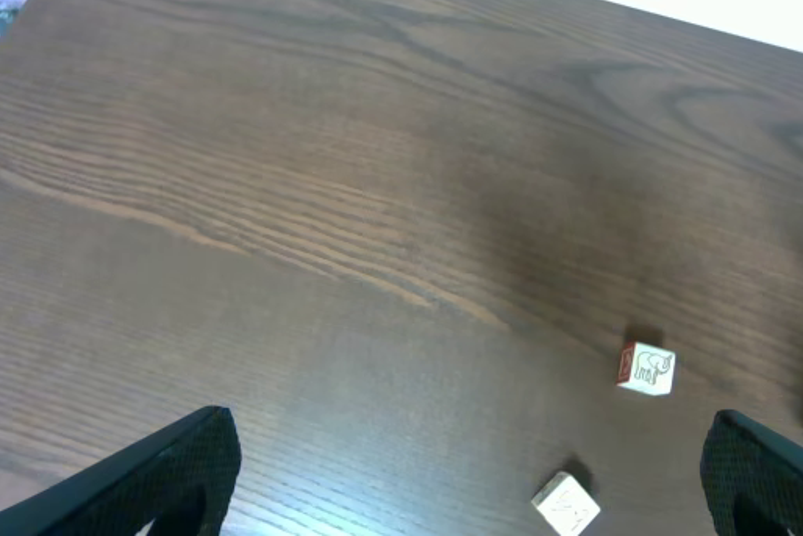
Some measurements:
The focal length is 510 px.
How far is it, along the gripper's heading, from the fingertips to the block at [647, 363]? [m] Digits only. 0.222
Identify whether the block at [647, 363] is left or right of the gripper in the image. right
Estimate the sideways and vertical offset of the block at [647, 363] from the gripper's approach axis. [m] right by 0.131, then down by 0.158
